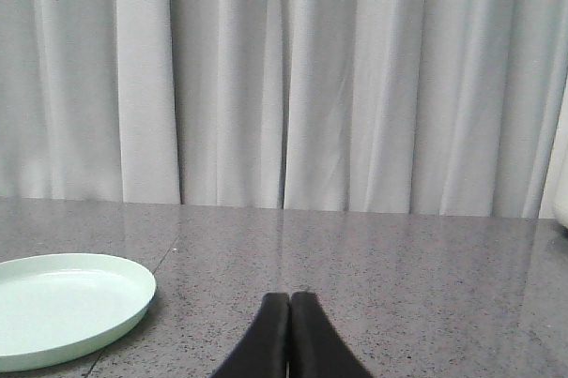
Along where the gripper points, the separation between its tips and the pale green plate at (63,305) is 10.0 inches.
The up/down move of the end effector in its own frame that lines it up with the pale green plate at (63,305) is 6.3 inches down.
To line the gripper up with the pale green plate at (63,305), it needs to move 7.8 inches to the left.
